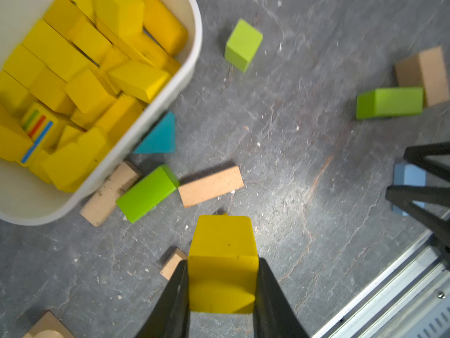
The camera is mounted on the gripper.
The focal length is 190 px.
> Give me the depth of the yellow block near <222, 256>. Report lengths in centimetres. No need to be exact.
about 8cm
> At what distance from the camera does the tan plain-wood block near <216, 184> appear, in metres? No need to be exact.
about 0.22m
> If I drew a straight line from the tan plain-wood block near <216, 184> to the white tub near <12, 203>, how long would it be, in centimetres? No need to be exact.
about 19cm
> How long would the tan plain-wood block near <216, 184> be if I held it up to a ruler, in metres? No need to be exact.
about 0.07m
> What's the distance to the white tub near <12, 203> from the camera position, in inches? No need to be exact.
about 7in
